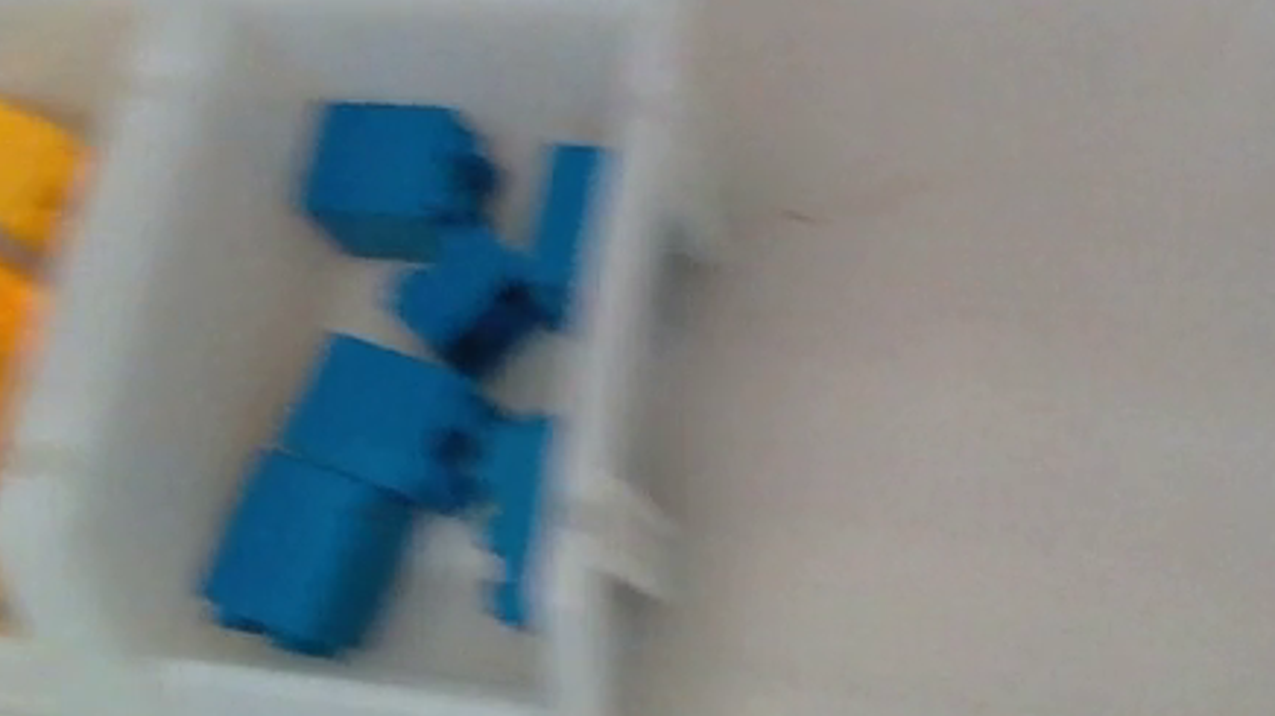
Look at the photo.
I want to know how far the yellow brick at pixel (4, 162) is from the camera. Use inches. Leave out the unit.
12.3
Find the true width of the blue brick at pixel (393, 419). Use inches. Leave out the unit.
1.2
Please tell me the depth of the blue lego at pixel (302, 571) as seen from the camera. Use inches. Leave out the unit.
10.5
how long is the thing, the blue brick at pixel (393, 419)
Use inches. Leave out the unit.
1.7
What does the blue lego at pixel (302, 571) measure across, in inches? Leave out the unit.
1.6
